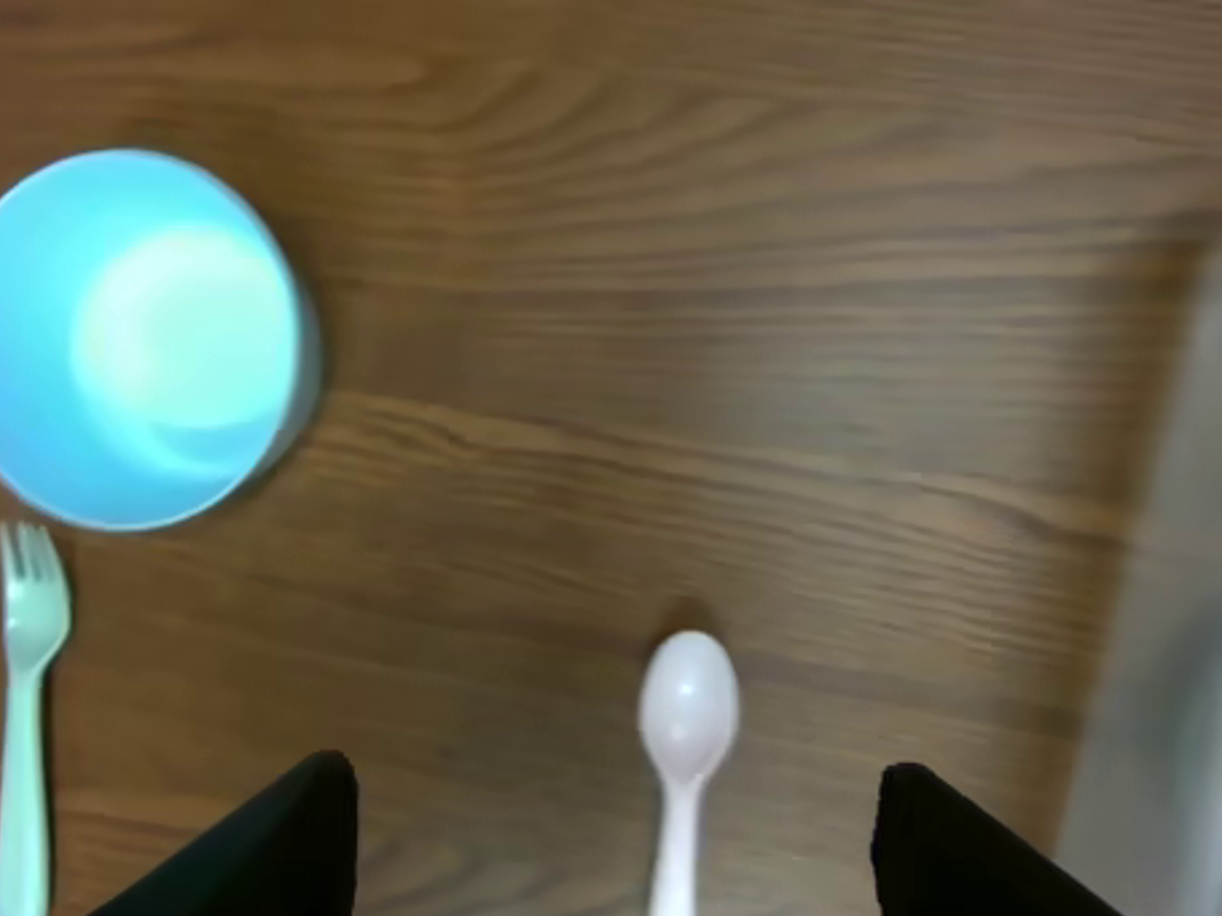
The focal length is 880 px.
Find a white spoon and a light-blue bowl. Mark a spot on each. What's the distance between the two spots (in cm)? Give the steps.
White spoon: at (683, 740), depth ≈ 30.3 cm
Light-blue bowl: at (124, 339), depth ≈ 31.9 cm
Difference across the image ≈ 24.9 cm
Depth difference = 31.9 - 30.3 = 1.6 cm
Total distance = √(difference across the image² + depth difference²) = √(24.9² + 1.6²) = 25.0 cm
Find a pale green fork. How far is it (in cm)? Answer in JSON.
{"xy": [22, 726], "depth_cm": 32.6}
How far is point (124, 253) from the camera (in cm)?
31.4
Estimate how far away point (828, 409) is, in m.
0.302
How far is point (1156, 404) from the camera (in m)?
0.293
